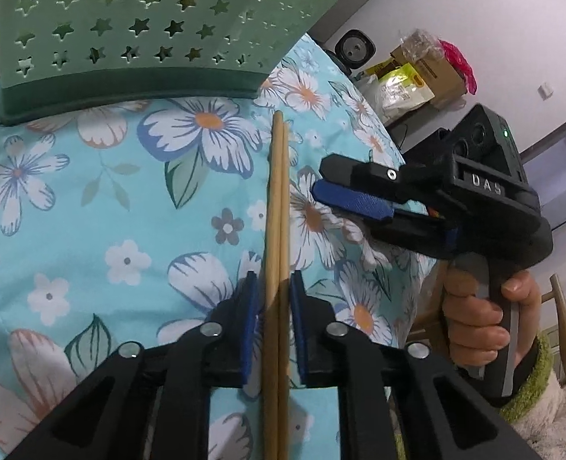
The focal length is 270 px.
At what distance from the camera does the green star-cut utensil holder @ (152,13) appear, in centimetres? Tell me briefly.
Around 7.7 cm.
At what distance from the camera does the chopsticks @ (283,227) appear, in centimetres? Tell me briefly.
Around 14.1 cm.
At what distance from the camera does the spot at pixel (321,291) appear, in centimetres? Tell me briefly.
Around 14.5 cm.
